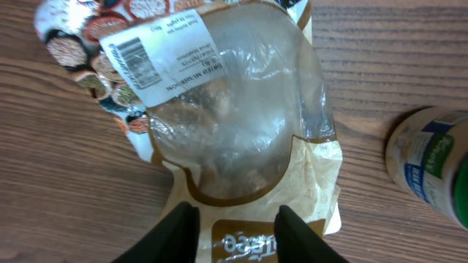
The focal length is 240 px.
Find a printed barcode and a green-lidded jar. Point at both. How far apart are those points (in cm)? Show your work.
Printed barcode: at (147, 77), depth ≈ 12.4 cm
Green-lidded jar: at (426, 158), depth ≈ 13.5 cm
Difference in the image plane ≈ 16.2 cm
Depth difference = 13.5 - 12.4 = 1.1 cm
Total distance = √(difference in the image plane² + depth difference²) = √(16.2² + 1.1²) = 16.2 cm
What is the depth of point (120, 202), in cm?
19.3
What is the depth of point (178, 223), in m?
0.074
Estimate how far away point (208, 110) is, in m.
0.139
